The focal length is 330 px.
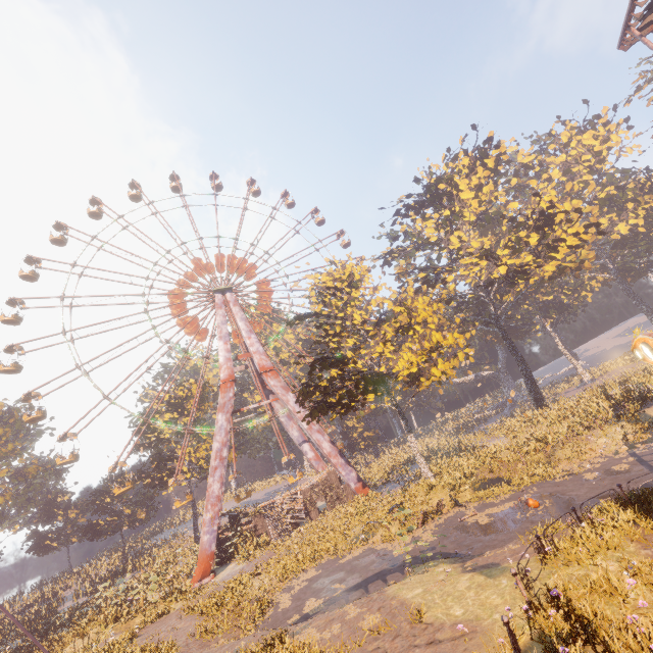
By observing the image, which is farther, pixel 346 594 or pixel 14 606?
pixel 14 606

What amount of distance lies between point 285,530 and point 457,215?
3606cm

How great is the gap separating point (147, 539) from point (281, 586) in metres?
47.1

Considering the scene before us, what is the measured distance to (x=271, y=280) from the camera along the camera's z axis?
43.3 m

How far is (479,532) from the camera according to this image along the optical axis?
51.3ft

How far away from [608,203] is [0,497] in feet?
287

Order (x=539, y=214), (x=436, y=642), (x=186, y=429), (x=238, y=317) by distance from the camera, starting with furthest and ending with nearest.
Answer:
(x=238, y=317)
(x=186, y=429)
(x=539, y=214)
(x=436, y=642)

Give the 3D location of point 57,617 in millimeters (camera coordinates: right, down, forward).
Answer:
(-24188, 26208, 29375)

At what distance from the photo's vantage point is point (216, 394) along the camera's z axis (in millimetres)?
62750

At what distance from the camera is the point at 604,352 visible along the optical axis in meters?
73.2

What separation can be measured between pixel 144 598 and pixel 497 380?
215ft

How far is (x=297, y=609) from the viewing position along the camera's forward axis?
14977 mm

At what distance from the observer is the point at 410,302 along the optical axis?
80.7 ft

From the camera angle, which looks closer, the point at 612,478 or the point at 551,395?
the point at 612,478

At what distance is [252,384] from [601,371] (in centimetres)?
5868

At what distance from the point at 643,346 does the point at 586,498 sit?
12.2 m

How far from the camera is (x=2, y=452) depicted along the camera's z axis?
4609cm

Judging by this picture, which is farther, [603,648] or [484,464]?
[484,464]

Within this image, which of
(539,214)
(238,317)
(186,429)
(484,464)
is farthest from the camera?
(238,317)

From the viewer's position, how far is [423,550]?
1603 centimetres

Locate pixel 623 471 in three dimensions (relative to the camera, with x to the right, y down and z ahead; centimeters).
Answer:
(1457, 712, 1600)

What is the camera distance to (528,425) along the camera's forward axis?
29688mm

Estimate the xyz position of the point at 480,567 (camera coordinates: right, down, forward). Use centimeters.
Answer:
(561, 882, 1194)
